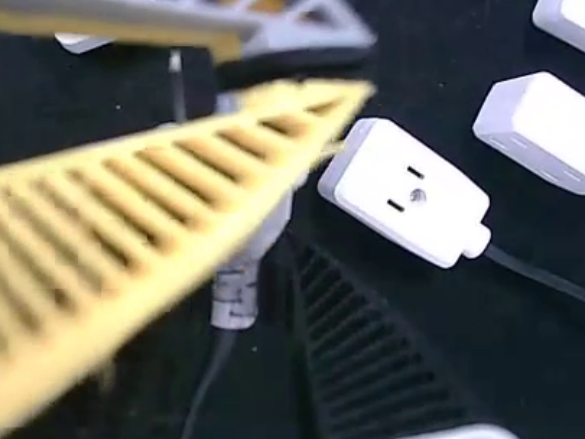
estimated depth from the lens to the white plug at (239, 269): 12.1 cm.
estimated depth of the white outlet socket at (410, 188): 20.1 cm.
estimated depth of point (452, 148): 22.3 cm.
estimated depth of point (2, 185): 5.3 cm.
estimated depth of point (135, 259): 5.8 cm.
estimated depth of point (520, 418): 24.5 cm.
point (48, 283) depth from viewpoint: 5.5 cm.
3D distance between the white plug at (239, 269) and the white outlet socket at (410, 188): 9.5 cm.
